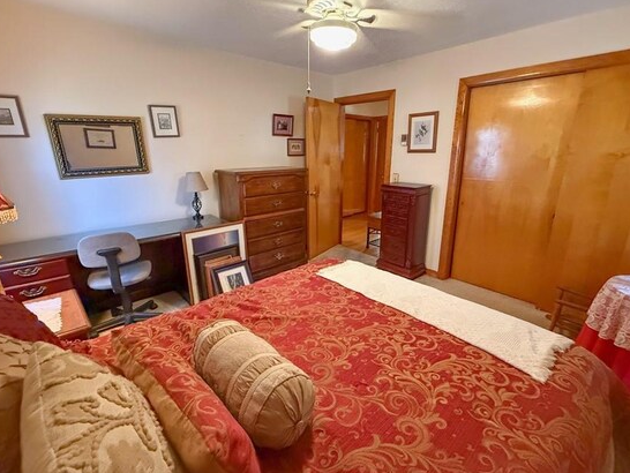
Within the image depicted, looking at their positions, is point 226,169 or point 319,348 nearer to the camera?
point 319,348

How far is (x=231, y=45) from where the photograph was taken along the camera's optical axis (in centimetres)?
278

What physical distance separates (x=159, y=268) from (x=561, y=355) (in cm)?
308

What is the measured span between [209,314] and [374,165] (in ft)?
17.5

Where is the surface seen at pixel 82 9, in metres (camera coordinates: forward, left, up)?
(2.10, 1.68, 1.65)

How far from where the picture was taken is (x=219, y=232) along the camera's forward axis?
2.84 m

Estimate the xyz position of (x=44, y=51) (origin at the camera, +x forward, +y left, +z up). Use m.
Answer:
(2.13, 1.97, 1.35)

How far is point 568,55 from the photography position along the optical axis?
2.19 metres

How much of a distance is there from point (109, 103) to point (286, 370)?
2.75 meters

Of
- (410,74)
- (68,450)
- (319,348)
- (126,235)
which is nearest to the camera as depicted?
(68,450)

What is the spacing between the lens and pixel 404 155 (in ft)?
11.2

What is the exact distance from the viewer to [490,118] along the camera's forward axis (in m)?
2.71

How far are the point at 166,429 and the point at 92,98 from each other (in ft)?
8.94

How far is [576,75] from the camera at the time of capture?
223 centimetres

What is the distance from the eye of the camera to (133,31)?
245cm

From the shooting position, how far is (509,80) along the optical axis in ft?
8.27

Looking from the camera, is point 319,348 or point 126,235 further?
point 126,235

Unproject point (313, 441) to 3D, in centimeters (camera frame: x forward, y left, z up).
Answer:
(86, 0, -58)

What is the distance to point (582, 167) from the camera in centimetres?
223

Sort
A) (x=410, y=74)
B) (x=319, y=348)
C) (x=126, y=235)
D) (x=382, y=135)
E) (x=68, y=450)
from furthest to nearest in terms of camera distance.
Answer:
(x=382, y=135) → (x=410, y=74) → (x=126, y=235) → (x=319, y=348) → (x=68, y=450)

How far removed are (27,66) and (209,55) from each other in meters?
1.40

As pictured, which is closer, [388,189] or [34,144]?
[34,144]

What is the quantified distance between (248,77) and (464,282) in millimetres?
3257
